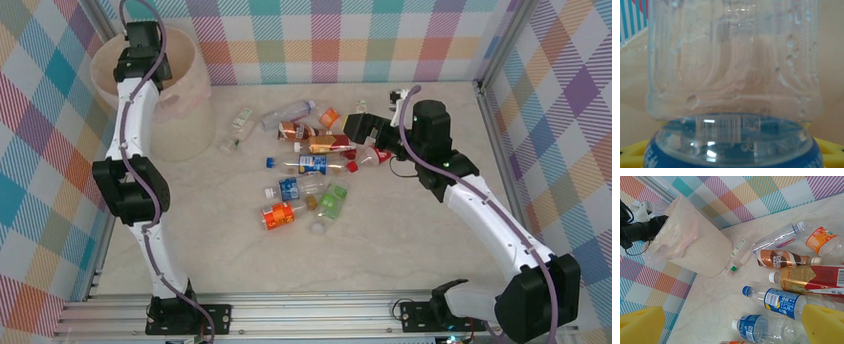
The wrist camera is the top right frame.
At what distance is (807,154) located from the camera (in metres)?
0.06

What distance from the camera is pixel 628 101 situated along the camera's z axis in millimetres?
127

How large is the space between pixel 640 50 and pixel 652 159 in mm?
102

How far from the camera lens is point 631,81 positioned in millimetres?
125

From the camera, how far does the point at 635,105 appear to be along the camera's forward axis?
0.438ft

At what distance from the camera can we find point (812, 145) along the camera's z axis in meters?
0.07

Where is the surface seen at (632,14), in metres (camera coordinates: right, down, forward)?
(-0.128, -0.091, 0.178)

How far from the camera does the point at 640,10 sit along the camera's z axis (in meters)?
0.18

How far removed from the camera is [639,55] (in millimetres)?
124

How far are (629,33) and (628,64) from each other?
0.09m

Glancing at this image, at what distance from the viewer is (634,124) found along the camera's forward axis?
0.14 meters

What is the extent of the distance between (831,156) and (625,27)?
237 mm

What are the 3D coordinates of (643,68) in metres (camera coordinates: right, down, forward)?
(-0.083, -0.015, 0.130)

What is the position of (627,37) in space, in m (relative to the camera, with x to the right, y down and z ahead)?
(-0.136, -0.063, 0.180)

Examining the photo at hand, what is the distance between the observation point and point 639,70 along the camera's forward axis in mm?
128

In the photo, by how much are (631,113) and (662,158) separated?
9.9 cm
